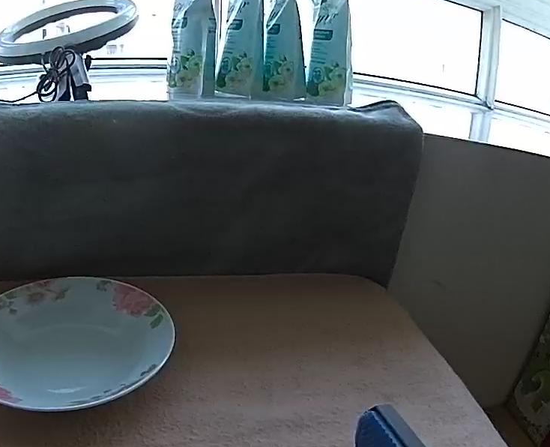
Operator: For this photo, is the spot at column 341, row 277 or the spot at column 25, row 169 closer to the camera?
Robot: Pretty sure it's the spot at column 25, row 169.
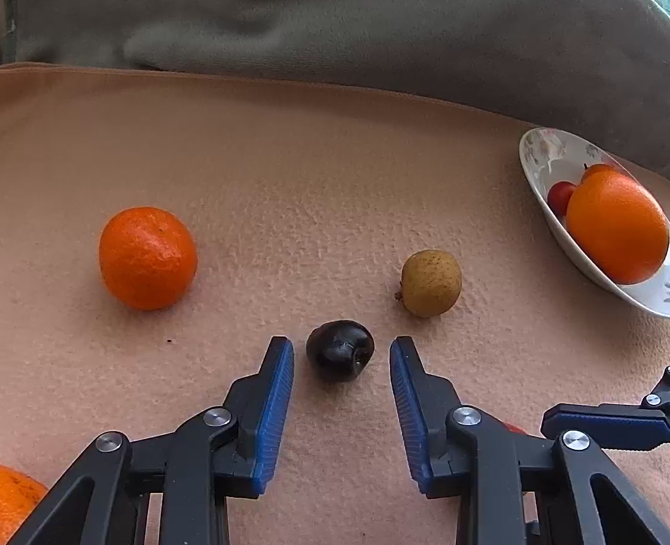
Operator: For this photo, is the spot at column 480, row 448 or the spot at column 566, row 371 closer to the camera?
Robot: Pretty sure it's the spot at column 480, row 448.
